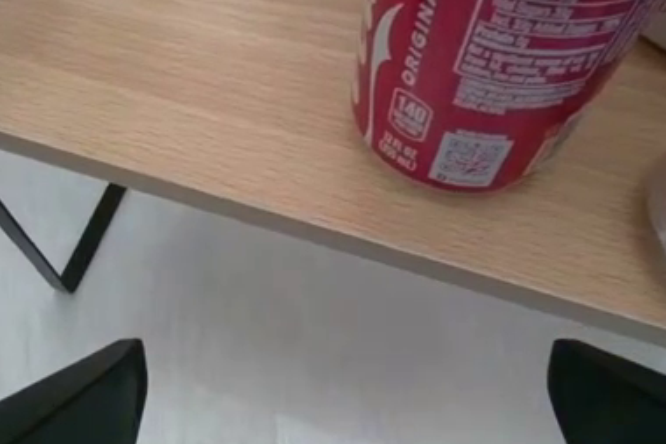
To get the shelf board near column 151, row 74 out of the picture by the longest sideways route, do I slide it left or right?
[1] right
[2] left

1

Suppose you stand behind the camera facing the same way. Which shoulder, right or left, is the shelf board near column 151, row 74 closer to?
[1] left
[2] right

1

